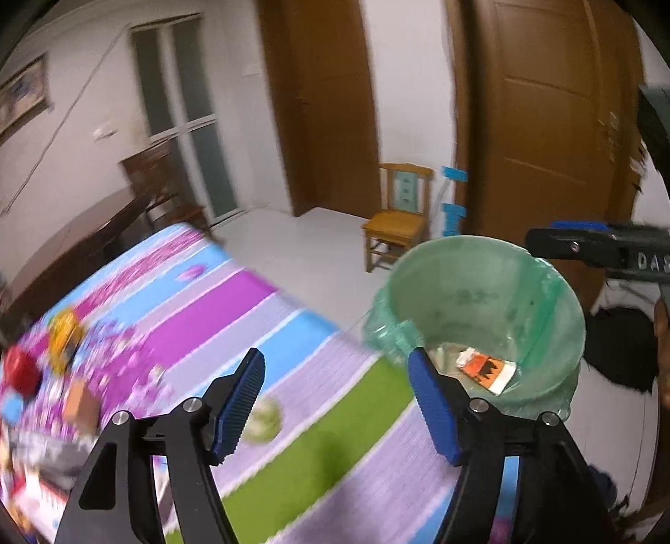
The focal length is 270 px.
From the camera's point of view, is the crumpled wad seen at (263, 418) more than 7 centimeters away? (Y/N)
Y.
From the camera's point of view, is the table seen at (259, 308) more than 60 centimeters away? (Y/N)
N.
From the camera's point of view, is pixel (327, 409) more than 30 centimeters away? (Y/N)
N.
